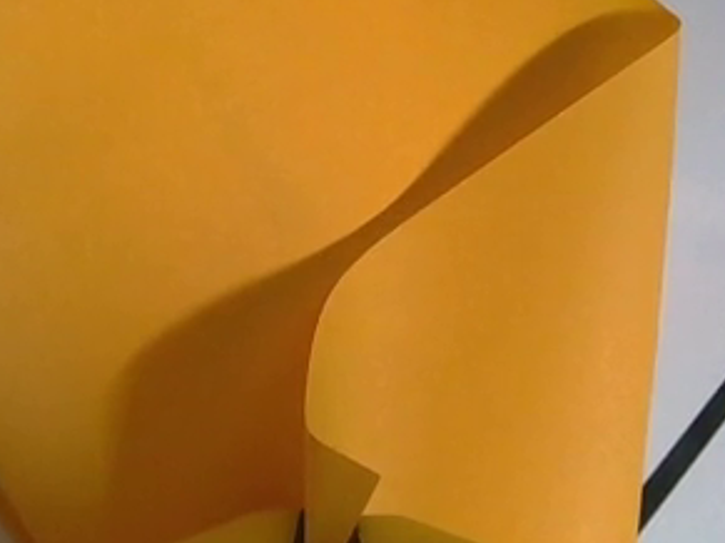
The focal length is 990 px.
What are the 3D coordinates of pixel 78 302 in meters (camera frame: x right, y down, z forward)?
(-0.025, 0.003, 0.086)

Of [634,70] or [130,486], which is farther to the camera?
[634,70]

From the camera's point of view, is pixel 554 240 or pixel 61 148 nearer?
pixel 61 148

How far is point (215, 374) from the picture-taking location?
0.302 ft

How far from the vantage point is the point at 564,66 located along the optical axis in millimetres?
120

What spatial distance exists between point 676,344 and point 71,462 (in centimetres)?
8.0

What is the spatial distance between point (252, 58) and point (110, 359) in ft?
0.11

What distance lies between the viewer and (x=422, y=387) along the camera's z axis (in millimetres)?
103

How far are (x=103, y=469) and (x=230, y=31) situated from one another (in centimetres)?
4.4

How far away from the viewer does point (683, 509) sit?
0.13 meters

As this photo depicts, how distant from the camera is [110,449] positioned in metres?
0.09

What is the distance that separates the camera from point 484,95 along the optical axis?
114mm

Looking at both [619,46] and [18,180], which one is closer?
[18,180]

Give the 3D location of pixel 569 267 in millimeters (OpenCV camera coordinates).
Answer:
(24, -1, 116)

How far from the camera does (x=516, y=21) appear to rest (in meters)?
0.12

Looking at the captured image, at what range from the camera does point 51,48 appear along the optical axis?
0.09 metres

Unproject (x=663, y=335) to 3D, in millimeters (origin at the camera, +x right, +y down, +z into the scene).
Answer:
(39, 8, 130)

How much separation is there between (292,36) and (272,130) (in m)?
0.01

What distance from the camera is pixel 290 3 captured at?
0.10 metres
